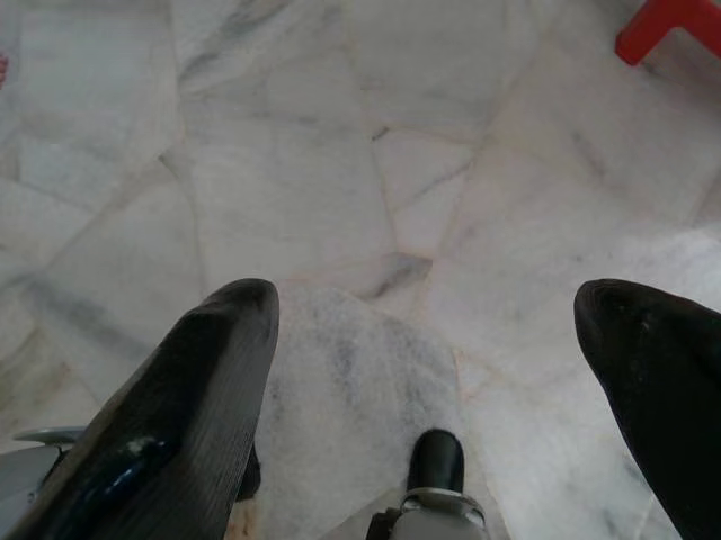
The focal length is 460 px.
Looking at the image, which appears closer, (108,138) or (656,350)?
(656,350)

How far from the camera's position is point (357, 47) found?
2.719ft

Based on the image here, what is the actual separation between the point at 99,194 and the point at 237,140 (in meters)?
0.269

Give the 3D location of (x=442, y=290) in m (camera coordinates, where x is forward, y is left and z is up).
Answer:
(0.682, -0.124, -0.038)

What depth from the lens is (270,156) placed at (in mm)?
783

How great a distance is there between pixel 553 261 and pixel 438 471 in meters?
0.340

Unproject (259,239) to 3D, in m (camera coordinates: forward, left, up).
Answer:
(0.740, 0.159, 0.042)

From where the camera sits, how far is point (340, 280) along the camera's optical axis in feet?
2.308

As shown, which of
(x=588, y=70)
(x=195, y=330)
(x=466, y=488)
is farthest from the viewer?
(x=588, y=70)

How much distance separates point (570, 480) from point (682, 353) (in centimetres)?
65.4

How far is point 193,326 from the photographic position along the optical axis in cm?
7.1

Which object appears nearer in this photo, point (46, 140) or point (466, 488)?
point (466, 488)

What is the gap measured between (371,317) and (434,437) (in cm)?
18.8

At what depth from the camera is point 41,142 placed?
85.6cm

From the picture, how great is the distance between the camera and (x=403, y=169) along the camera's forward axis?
2.402ft

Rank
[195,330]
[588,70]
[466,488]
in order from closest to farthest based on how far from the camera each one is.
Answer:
[195,330] → [466,488] → [588,70]

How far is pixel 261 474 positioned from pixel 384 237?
38.9 cm

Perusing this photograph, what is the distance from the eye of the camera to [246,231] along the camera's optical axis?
748 mm

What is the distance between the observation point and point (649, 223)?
2.260ft

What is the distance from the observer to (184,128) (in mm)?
828

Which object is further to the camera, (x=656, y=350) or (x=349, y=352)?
(x=349, y=352)

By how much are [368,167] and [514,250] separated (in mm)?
261

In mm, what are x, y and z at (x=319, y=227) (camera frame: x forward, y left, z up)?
(727, 62, 59)
